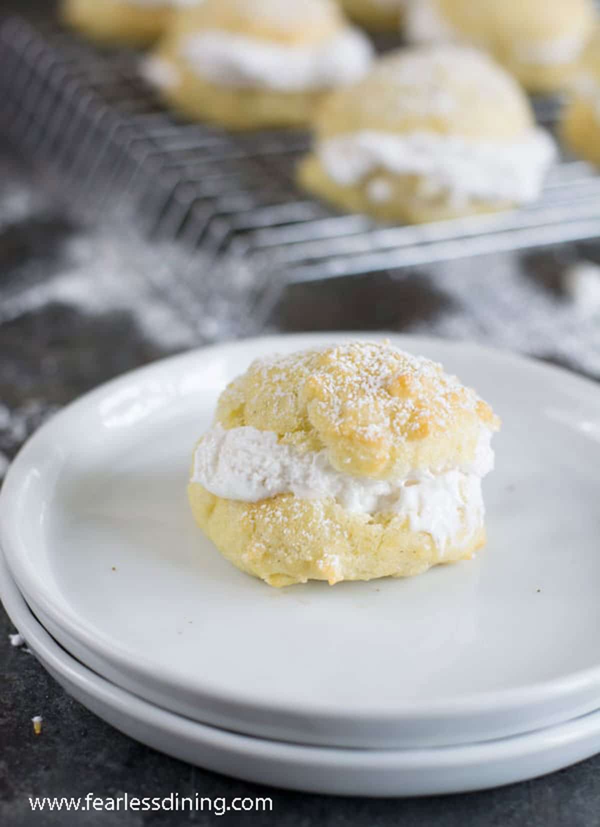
In the actual world, the whipped cream filling seen at column 318, row 479 is how far from the cream puff bottom half seen at column 320, row 540, in mm? -> approx. 14 mm
How far is the cream puff bottom half seen at column 320, row 540 from where the picture was taken, in mm? -> approx. 408 mm
What distance separates the spot at column 238, row 663 from the spot at column 205, row 549, in mm? -> approx. 48 mm
Taking depth into account, what's the distance between the spot at column 351, row 640 and the spot at column 195, row 612, in mm? -> approx. 37 mm
